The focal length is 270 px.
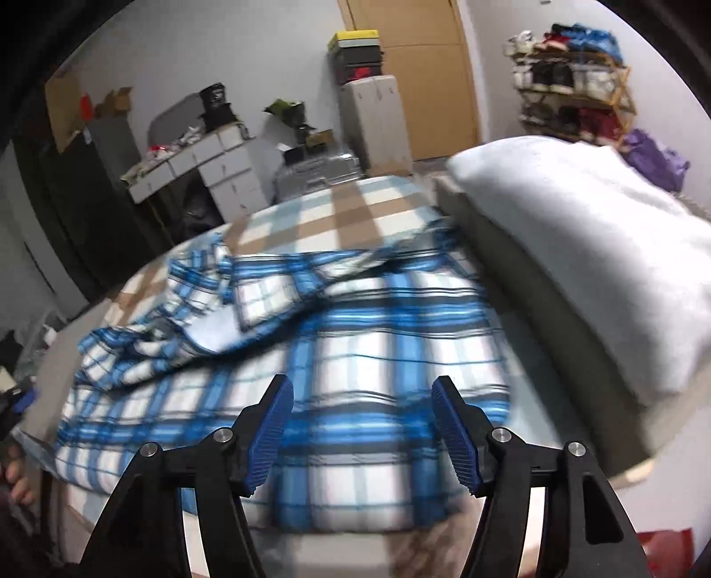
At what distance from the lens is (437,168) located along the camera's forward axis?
5.466 ft

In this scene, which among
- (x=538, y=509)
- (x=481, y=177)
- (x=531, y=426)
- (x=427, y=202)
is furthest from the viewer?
(x=427, y=202)

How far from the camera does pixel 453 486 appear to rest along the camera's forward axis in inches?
4.96

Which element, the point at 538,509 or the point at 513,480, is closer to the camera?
the point at 513,480

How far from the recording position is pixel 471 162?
0.231m

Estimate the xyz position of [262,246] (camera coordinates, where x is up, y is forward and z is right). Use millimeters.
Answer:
(101, 430, -170)

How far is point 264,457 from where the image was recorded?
7.6 cm

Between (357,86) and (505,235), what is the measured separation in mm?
1437

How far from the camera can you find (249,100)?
135.5 cm

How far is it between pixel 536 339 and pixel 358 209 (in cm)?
34.8

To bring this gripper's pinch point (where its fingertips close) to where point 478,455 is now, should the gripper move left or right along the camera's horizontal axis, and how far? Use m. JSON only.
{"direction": "right", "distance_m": 0.032}

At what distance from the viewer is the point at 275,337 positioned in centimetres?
22.8

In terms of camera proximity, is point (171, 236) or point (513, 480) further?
point (171, 236)

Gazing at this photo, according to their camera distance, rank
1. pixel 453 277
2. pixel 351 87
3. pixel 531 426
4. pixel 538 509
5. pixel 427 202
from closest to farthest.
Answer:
pixel 538 509, pixel 531 426, pixel 453 277, pixel 427 202, pixel 351 87

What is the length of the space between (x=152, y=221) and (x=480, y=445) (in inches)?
85.35

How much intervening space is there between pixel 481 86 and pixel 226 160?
1820mm

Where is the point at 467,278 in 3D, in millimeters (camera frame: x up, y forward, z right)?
(29, 262, 102)

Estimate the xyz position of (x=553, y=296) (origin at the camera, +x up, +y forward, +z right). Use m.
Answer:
(0.008, 0.160, 0.131)

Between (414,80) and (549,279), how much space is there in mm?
1979

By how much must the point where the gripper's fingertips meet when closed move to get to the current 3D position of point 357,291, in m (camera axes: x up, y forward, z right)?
(0.051, 0.119, -0.007)

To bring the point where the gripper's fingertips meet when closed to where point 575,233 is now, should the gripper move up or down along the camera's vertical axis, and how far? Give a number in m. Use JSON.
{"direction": "up", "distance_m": 0.077}

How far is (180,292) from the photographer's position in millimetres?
327

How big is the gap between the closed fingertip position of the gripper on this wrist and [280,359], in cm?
10.4

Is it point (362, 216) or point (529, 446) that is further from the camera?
point (362, 216)

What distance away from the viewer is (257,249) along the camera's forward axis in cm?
42.8

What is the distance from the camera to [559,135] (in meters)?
0.802

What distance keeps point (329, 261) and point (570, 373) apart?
248 millimetres
